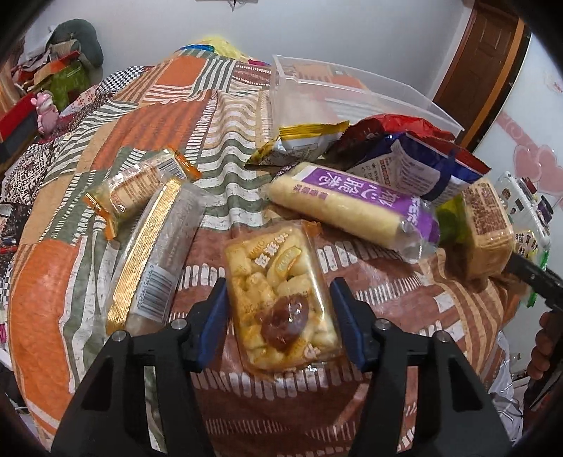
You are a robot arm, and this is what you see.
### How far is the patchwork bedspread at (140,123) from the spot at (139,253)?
Roughly 24.2 centimetres.

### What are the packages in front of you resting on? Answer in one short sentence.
They are resting on a patterned cloth with stripes and patches of brown, orange and green.

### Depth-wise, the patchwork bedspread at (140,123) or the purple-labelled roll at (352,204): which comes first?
The purple-labelled roll.

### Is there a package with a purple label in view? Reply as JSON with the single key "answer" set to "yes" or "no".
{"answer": "yes"}

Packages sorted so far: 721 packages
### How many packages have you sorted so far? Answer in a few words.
721 packages

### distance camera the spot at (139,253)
Roughly 10.7 centimetres.

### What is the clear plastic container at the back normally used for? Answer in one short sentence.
It is normally used for storing or holding things.

